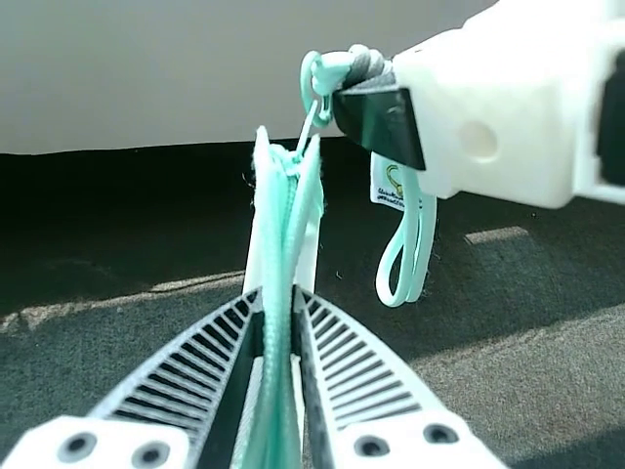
[request] The point at x=121, y=415 further away than the point at x=350, y=303? Write 1 for yes and 0 for no.
[reply] 0
[request] is the point at x=502, y=414 behind the point at x=138, y=394 depth-wise
Write 1 for yes and 0 for no.
[reply] 1
[request] What is the distance between the point at x=121, y=415 and the point at x=138, y=394, measured point to point?
[reply] ~0.2 inches
